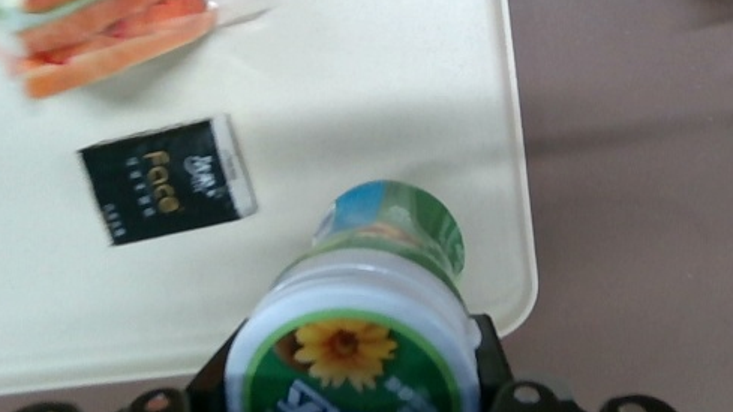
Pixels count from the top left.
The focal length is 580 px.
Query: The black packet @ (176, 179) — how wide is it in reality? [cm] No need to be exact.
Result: My estimate is 7 cm.
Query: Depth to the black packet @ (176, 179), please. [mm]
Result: Somewhere near 285 mm.
